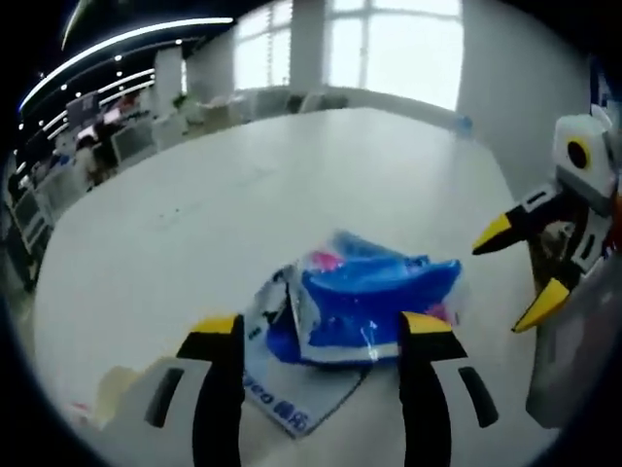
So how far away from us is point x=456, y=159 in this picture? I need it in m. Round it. 0.64 m
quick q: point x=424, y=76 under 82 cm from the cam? no
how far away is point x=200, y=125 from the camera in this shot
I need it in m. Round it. 2.73 m
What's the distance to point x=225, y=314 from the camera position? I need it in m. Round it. 0.18 m
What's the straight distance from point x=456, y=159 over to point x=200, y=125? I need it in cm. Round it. 358 cm
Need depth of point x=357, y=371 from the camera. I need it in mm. 138 mm
